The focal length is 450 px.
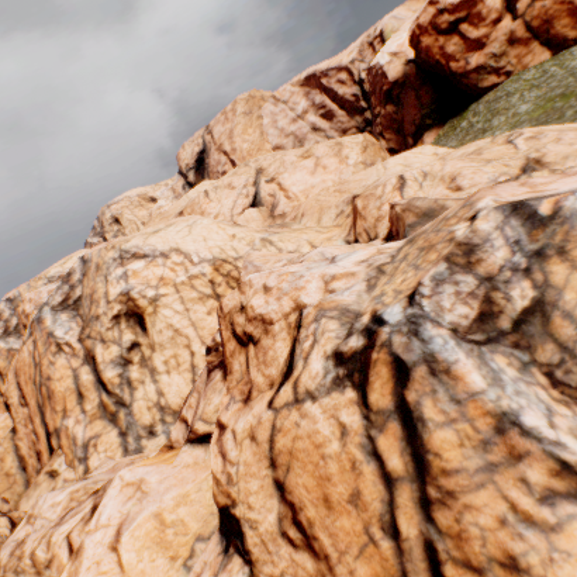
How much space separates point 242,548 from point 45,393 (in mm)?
22494

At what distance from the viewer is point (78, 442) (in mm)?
24940

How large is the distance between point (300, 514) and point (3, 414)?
39175 millimetres

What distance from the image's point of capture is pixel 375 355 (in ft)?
26.4

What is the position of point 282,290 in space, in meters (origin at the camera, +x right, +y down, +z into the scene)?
(-0.21, 0.01, 11.83)

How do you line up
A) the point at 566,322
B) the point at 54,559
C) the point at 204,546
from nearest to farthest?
the point at 566,322 < the point at 204,546 < the point at 54,559

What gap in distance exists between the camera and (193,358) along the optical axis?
2494 centimetres

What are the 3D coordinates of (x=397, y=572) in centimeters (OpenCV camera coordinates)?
(166, 440, 754)

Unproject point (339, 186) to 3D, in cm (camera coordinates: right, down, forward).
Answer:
(388, -807, 3493)

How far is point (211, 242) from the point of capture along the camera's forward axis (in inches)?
1068

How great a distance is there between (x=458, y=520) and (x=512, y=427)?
1581mm

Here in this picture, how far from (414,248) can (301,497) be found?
553 cm

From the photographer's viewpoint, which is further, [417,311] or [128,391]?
[128,391]

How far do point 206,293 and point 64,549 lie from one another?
13813 millimetres

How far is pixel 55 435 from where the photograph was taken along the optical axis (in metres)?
26.8

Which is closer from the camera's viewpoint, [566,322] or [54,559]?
[566,322]

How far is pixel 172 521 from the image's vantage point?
13377 millimetres

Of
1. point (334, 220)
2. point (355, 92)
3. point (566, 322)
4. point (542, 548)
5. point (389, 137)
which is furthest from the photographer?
point (355, 92)

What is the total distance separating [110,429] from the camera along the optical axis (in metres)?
24.9

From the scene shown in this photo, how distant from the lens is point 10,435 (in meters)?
32.1

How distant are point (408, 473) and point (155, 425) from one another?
19.7 m

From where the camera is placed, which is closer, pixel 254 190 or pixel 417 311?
pixel 417 311

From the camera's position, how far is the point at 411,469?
7520 millimetres
